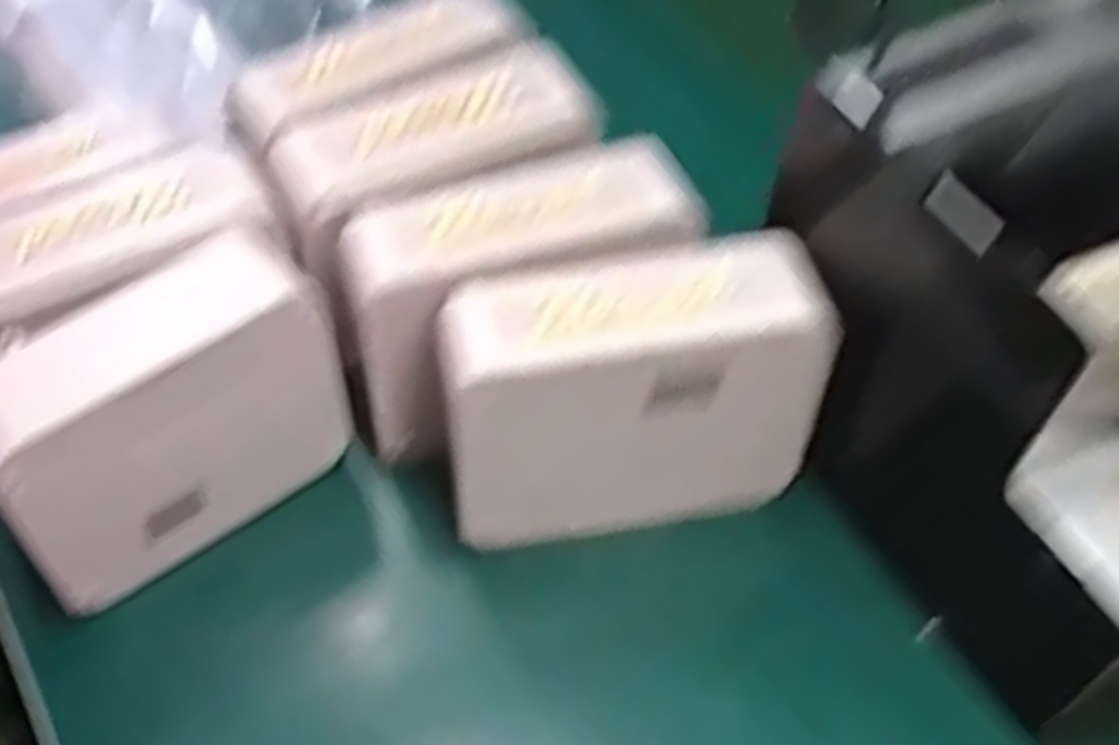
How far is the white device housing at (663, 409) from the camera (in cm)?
40.3
